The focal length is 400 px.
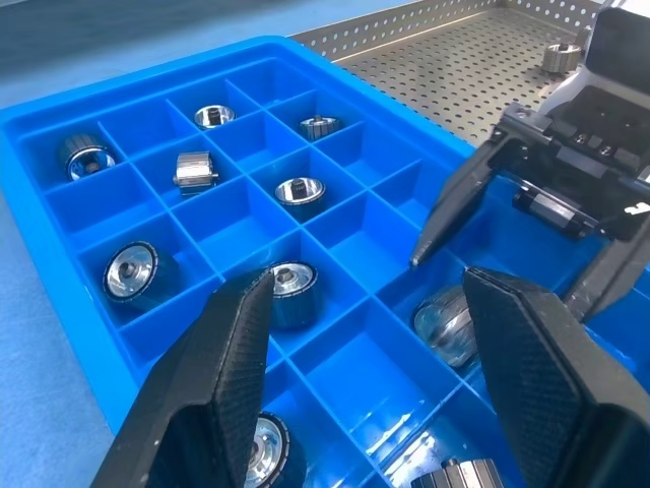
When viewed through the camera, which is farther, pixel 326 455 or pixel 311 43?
pixel 311 43

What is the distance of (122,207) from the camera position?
0.869 feet

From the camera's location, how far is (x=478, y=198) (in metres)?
0.19

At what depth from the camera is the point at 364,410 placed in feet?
0.62

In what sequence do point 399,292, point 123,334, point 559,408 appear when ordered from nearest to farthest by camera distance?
1. point 559,408
2. point 123,334
3. point 399,292

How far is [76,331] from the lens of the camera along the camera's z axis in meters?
0.16

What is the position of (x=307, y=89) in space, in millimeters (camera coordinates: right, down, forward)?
(-11, -132, 324)

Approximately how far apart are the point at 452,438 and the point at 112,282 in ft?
0.61

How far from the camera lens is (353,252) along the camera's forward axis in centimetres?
25.2

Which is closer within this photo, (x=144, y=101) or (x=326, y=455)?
(x=326, y=455)

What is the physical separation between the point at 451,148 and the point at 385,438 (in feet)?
0.55

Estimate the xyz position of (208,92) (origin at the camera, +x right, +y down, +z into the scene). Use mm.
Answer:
(-91, -129, 322)

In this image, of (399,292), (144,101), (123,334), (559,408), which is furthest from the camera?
(144,101)

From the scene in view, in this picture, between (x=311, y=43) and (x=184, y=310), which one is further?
(x=311, y=43)

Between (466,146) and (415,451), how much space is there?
0.17 m

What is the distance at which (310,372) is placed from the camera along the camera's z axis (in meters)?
0.20

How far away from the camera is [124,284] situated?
0.672 feet

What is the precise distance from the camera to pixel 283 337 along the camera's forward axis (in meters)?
0.21

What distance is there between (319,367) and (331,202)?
0.384ft

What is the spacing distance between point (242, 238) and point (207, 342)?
0.630 feet

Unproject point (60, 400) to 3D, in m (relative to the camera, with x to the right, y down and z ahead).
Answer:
(-0.132, 0.076, 0.200)

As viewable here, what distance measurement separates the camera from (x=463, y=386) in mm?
167

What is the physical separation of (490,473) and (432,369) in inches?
1.80
